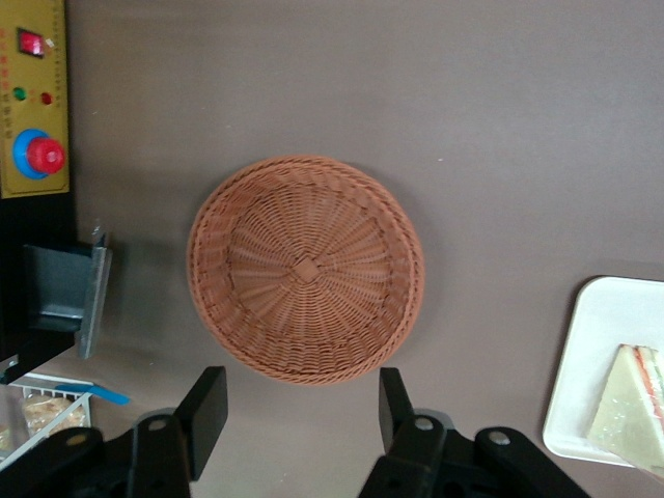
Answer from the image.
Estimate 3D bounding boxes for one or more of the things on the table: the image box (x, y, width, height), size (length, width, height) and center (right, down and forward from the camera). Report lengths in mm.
round wicker basket: [188, 156, 236, 228], [284, 281, 61], [-34, 29, 513] mm

